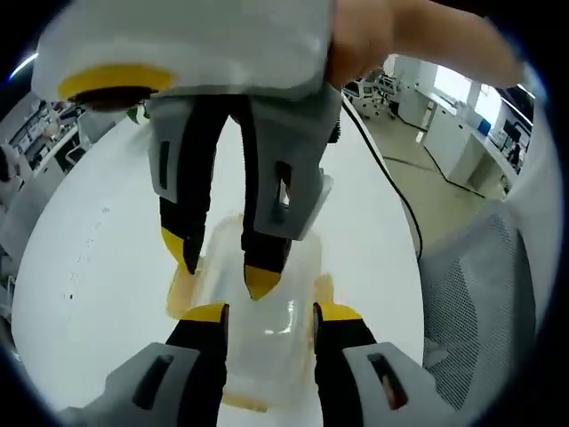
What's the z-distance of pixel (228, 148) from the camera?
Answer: Somewhere near 15.8 in.
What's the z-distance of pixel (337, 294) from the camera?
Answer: Somewhere near 8.2 in.
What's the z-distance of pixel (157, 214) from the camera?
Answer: Somewhere near 11.2 in.
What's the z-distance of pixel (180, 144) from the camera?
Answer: Somewhere near 3.0 in.
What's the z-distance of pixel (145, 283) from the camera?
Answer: Somewhere near 8.2 in.
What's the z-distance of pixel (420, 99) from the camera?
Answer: Somewhere near 66.2 in.
